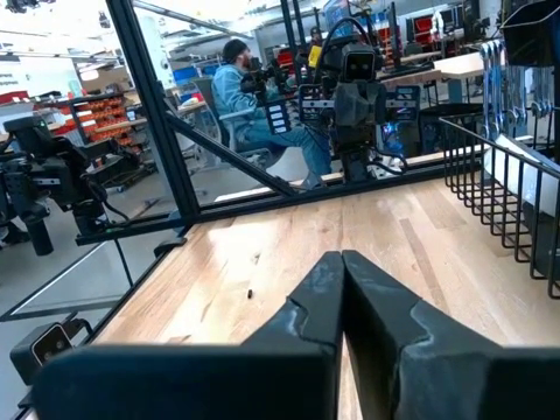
> How far does the surface at (100, 77) sit from the surface at (354, 53)? Use cm. Answer in JSON.
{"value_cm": 462.5}
> Of the two, the surface at (413, 266) and the surface at (100, 77), which one is farther back? Answer in JSON.
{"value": "surface at (100, 77)"}
> Okay, how far behind the surface at (509, 334) does the surface at (99, 159) sit? Use cm. Answer in JSON.
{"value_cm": 61.3}
> Which is farther away in this picture, the surface at (218, 336) or the surface at (216, 396)? Answer in JSON.
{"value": "surface at (218, 336)"}
> More than 30 centimeters between the camera and the surface at (354, 53)? Answer in JSON.
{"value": true}
